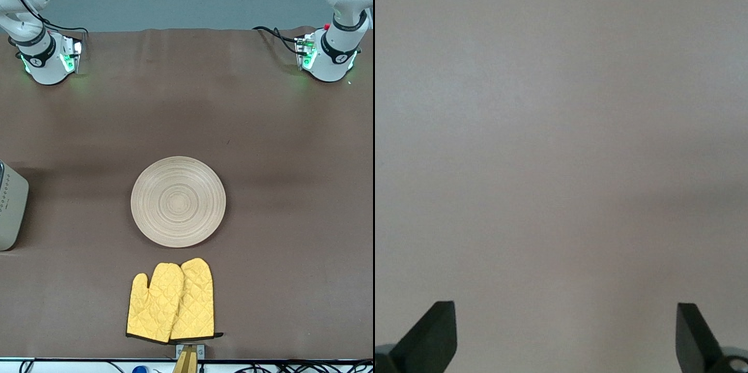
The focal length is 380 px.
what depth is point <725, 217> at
633 mm

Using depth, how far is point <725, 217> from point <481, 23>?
518 mm

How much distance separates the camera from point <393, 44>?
619 mm

